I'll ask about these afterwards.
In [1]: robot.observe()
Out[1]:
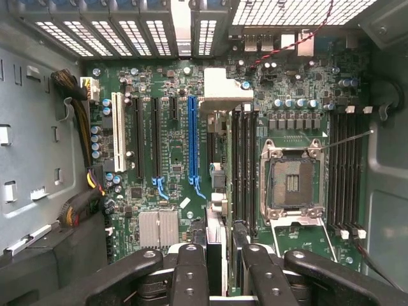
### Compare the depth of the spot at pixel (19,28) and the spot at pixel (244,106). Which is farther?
the spot at pixel (244,106)

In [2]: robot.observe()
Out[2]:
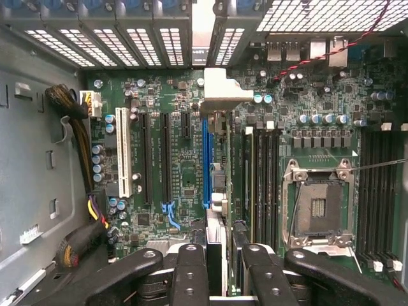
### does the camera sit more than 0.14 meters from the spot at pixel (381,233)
yes

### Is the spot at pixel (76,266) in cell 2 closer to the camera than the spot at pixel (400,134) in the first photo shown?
yes

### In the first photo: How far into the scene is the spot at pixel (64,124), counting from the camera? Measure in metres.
approx. 0.24 meters

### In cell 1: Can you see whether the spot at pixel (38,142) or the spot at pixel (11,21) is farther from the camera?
the spot at pixel (38,142)

